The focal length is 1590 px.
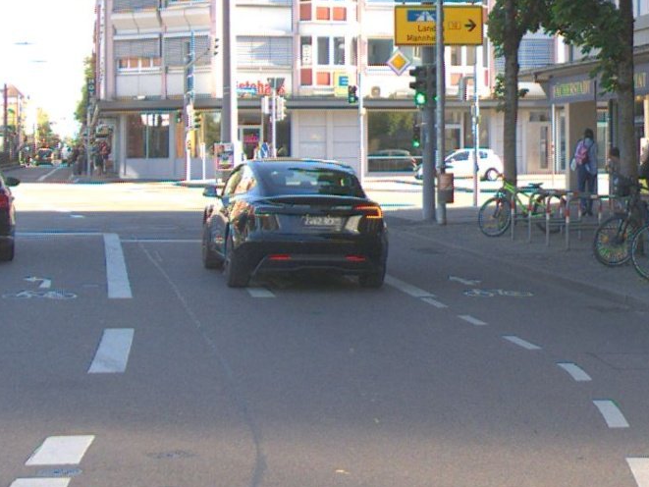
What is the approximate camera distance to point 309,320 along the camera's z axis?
49.3 feet

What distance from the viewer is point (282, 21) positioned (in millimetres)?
77033

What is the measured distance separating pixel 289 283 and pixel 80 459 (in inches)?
447

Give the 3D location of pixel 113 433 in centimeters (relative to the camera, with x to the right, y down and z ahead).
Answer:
(-114, 98, 889)

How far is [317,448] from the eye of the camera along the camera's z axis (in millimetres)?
8202

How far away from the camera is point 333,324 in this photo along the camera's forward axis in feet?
48.1

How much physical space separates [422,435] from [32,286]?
10870 mm

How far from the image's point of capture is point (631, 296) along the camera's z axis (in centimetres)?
1708

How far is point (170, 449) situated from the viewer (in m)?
8.22

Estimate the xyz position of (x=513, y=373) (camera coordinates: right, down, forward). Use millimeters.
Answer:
(1330, 872, 11201)

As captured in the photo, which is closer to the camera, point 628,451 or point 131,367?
point 628,451

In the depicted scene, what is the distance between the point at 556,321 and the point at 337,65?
207ft

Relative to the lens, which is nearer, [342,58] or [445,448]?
[445,448]

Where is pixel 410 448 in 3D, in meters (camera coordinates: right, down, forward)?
(0.45, 1.01, 8.31)

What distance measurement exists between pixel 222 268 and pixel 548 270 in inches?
166

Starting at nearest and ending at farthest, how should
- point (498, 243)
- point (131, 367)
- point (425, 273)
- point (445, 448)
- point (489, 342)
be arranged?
point (445, 448), point (131, 367), point (489, 342), point (425, 273), point (498, 243)

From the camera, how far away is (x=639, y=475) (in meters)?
7.46

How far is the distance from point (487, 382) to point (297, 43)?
67332 millimetres

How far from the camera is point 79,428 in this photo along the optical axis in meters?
9.16

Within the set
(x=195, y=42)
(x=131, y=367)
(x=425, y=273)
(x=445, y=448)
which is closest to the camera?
(x=445, y=448)

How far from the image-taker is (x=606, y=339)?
1345 centimetres

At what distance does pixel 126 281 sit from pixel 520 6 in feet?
42.1

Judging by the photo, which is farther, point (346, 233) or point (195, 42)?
point (195, 42)
